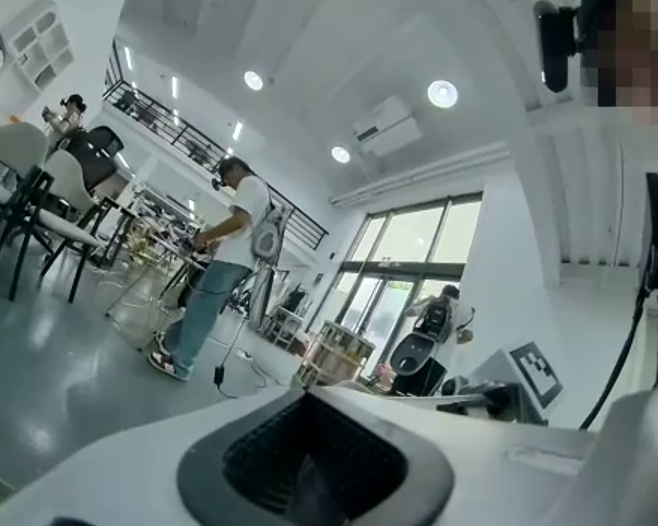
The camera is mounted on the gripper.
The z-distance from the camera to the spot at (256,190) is 133.4 centimetres.
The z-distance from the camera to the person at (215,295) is 120.3 centimetres.
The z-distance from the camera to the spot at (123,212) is 193.4 centimetres.
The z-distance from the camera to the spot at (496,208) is 327.0 centimetres.
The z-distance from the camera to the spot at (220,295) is 121.7 centimetres.
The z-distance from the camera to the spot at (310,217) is 715.7 centimetres.
